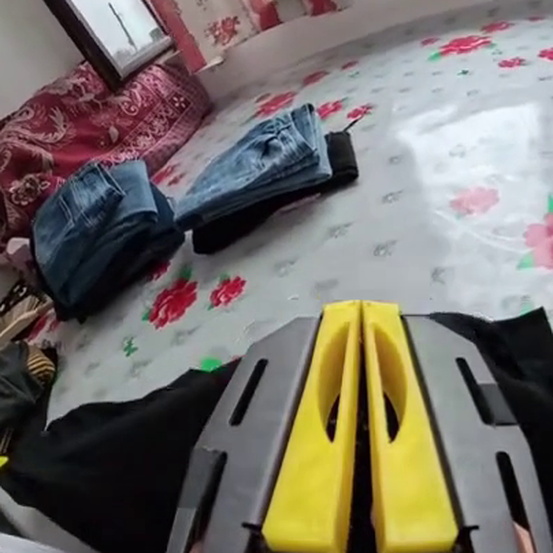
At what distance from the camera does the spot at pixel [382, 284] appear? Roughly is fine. about 48 centimeters
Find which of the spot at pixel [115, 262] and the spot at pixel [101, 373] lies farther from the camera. the spot at pixel [115, 262]
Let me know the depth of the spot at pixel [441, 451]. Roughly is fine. about 7 centimeters
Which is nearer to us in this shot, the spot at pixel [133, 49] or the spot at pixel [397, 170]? the spot at pixel [397, 170]
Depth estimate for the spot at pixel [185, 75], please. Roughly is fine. about 167 centimeters
